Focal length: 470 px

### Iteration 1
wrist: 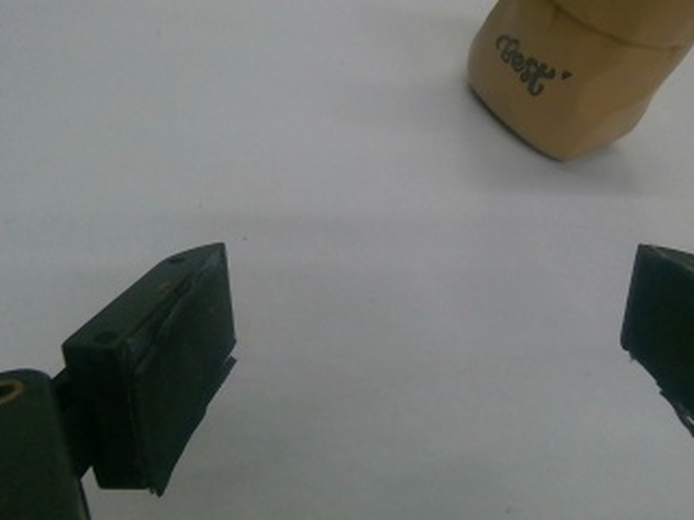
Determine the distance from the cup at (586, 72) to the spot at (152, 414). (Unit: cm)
It's about 18.6 centimetres.

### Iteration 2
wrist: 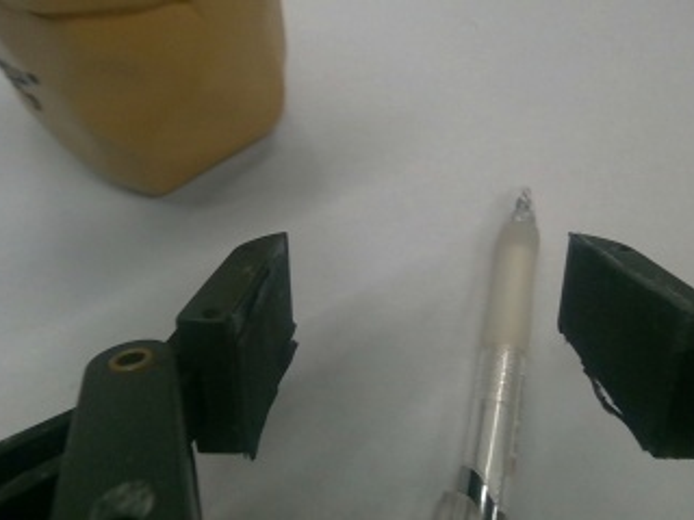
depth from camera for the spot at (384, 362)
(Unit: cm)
Somewhere near 12.0 centimetres.
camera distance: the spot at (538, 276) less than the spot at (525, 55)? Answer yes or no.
yes
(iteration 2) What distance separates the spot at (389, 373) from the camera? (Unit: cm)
Roughly 11.9 centimetres from the viewpoint.

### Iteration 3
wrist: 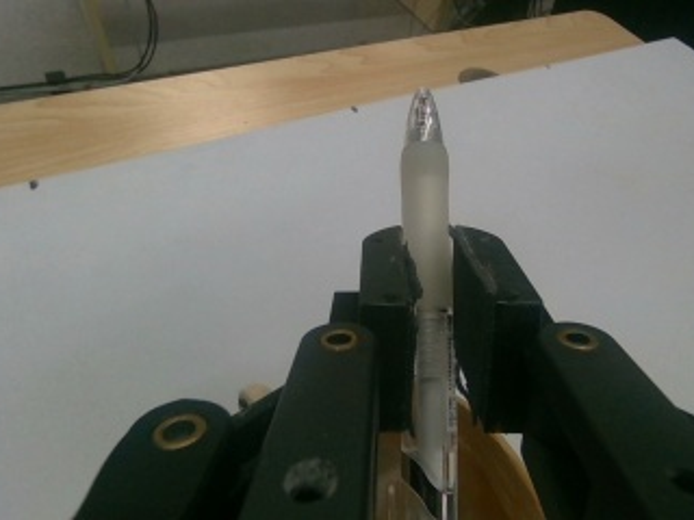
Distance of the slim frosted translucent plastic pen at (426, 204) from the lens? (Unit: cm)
Depth: 9.9 centimetres.
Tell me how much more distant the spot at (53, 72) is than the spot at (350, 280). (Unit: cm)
The spot at (53, 72) sits 110.7 centimetres further back.
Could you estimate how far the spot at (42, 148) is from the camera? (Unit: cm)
I'd estimate 30.9 centimetres.
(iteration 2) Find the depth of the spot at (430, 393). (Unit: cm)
About 11.7 centimetres.
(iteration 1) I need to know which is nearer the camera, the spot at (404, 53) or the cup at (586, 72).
I'd say the cup at (586, 72).
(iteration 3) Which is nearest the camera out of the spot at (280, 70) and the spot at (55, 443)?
The nearer one is the spot at (55, 443).
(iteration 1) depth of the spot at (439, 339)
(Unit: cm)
About 14.8 centimetres.
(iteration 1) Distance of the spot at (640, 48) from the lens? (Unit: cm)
Roughly 16.2 centimetres.
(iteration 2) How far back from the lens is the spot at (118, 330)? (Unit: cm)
Depth: 12.1 centimetres.
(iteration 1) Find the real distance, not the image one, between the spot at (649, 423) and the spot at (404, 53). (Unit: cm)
About 20.4 centimetres apart.
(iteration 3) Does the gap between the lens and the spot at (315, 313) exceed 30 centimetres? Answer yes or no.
no
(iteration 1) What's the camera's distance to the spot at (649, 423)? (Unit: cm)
It's about 13.9 centimetres away.
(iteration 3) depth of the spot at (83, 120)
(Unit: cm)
About 32.8 centimetres from the camera.
